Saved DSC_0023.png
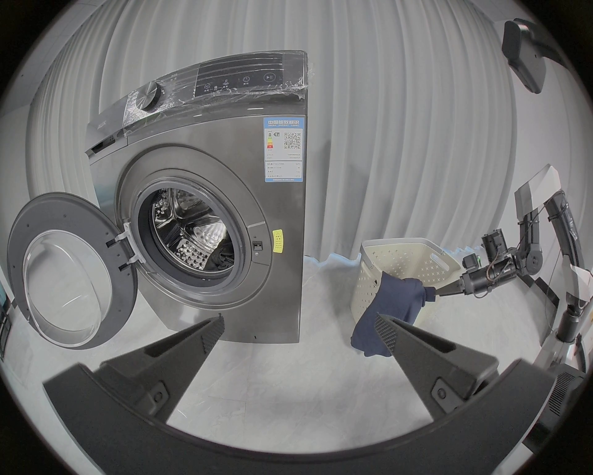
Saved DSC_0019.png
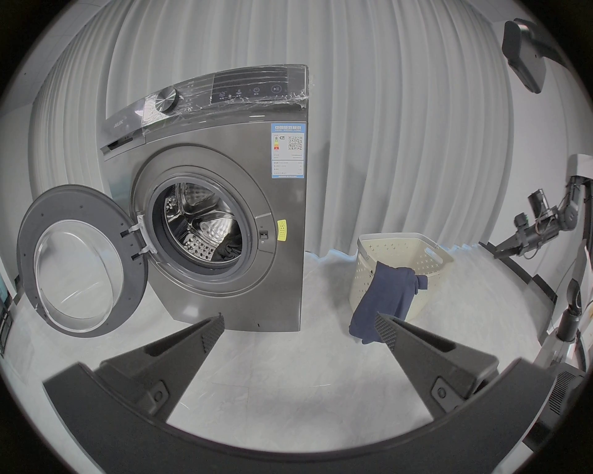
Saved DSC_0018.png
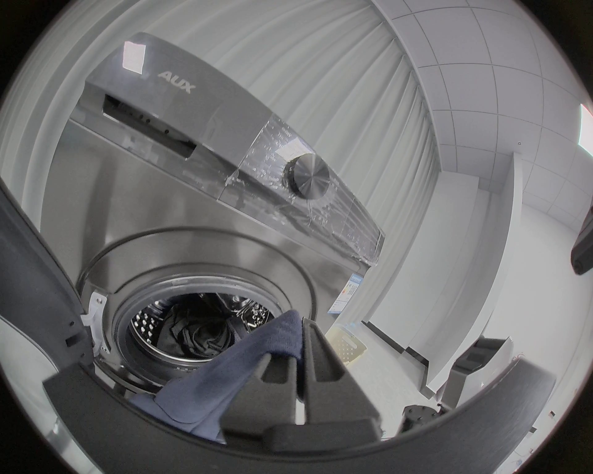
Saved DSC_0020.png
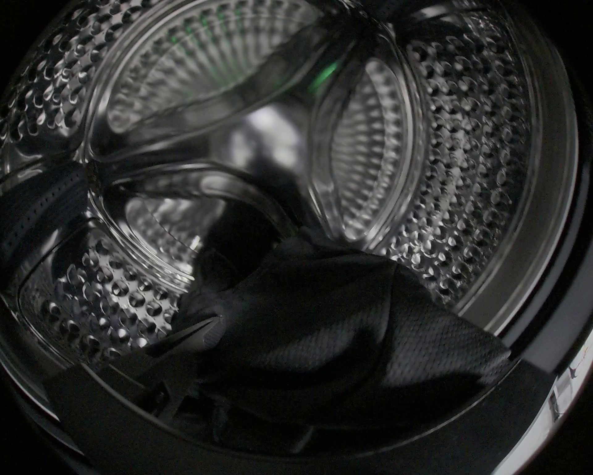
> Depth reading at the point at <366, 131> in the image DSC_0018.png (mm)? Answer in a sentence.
The point at <366, 131> in the image DSC_0018.png sits about 930 mm away.
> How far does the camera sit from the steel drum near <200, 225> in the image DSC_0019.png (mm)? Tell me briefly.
701 mm or so.
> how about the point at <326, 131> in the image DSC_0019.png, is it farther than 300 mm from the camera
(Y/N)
Y
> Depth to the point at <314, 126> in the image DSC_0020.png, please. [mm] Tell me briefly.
Around 150 mm.
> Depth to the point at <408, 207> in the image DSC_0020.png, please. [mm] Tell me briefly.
Maybe 250 mm.
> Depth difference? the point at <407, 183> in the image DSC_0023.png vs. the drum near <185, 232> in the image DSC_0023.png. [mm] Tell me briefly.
190 mm more distance.
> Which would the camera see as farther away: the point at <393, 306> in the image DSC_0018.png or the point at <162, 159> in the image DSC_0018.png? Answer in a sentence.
The point at <393, 306> in the image DSC_0018.png is further away.
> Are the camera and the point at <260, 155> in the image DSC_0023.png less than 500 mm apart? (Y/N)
Y
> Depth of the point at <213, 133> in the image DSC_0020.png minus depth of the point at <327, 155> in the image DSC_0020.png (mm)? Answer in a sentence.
Depth difference is -39 mm.
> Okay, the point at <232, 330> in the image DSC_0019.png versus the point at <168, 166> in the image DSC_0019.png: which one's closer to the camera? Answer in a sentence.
The point at <168, 166> in the image DSC_0019.png is closer.
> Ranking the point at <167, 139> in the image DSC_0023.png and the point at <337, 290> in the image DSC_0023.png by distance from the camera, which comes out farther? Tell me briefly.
the point at <337, 290> in the image DSC_0023.png
